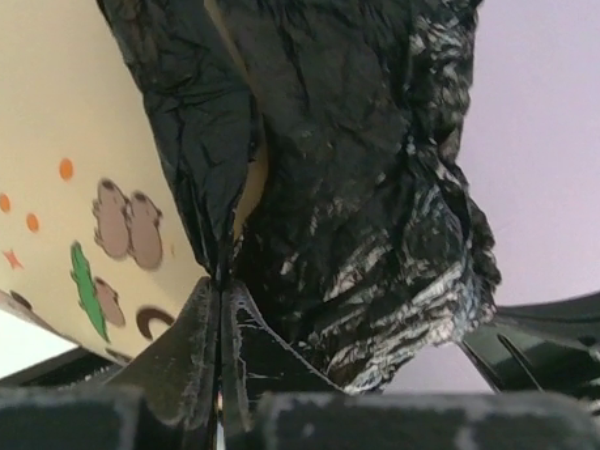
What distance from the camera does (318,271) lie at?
0.14 m

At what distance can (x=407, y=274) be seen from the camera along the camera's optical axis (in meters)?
0.14

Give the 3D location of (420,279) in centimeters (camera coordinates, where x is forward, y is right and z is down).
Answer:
(14.0, 2.8, 1.3)

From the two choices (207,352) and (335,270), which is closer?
(207,352)

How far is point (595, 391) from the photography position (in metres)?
0.36

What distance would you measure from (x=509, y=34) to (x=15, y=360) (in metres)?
0.72

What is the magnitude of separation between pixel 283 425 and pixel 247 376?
0.166 feet

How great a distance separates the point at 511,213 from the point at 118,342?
2.319 ft

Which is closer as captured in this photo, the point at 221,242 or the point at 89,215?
the point at 221,242

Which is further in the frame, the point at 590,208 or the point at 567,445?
the point at 590,208

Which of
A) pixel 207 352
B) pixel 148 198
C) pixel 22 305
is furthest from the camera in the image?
pixel 22 305

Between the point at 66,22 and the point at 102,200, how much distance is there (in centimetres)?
5.6

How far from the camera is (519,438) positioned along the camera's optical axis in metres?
0.03

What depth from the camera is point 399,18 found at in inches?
5.26

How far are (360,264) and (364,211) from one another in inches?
0.51

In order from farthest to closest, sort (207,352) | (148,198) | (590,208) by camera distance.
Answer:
(590,208)
(148,198)
(207,352)

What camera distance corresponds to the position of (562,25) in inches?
30.04

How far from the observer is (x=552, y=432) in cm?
3.4

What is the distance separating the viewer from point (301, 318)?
0.457 ft

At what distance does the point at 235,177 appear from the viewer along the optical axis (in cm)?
13.0

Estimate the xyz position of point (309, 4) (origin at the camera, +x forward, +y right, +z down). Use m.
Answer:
(0.131, 0.002, -0.051)

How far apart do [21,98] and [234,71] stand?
0.298 ft

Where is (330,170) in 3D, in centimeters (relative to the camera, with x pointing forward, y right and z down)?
(13.5, 0.7, -1.3)
